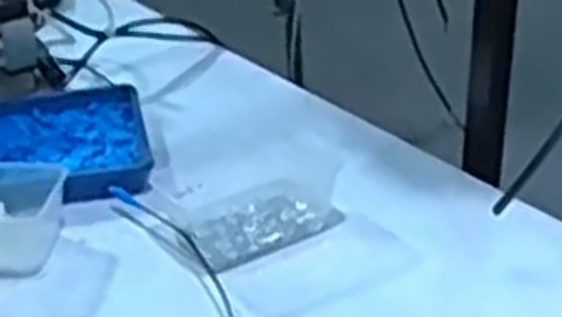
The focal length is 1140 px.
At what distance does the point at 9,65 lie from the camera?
1498 millimetres

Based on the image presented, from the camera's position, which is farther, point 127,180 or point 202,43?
point 202,43

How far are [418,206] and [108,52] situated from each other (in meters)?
0.59

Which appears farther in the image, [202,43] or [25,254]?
[202,43]

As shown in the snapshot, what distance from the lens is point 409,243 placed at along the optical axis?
1.15m

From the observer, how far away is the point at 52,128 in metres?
1.42

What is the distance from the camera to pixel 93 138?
4.575ft

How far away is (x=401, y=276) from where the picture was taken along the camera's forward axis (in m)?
1.11

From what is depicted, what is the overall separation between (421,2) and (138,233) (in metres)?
0.71

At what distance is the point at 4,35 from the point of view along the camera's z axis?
147.2 cm

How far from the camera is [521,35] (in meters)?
1.25

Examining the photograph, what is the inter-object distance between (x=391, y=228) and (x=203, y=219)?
0.19 meters

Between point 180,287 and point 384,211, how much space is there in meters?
0.23

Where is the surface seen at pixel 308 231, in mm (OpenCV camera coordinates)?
(28, 76, 1176)

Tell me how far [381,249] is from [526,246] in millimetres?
143

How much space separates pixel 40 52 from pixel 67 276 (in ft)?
1.53

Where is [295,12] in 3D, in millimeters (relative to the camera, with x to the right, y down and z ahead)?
(34, -352, 2737)

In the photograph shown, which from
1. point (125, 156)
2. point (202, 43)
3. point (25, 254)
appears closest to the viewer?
point (25, 254)

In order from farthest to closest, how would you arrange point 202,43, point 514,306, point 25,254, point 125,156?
point 202,43
point 125,156
point 25,254
point 514,306

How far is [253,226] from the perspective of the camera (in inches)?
46.34

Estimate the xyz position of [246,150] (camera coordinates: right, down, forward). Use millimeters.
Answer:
(-39, -10, 1303)

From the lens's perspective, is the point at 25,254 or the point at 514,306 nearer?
the point at 514,306

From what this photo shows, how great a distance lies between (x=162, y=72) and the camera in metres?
1.62
